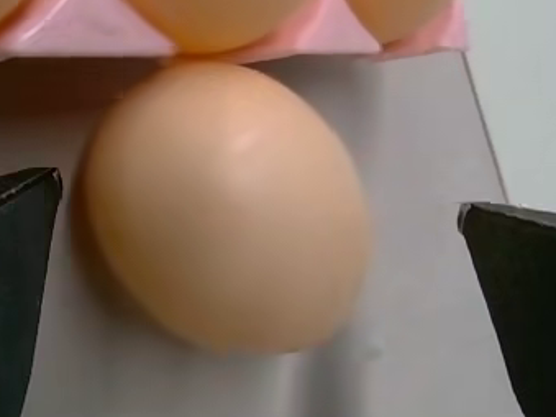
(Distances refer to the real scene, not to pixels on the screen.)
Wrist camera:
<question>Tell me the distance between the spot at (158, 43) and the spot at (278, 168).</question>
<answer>~2.4 centimetres</answer>
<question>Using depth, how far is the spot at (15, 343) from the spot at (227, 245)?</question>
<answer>~3.0 centimetres</answer>
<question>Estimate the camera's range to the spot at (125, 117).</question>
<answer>~9.4 centimetres</answer>
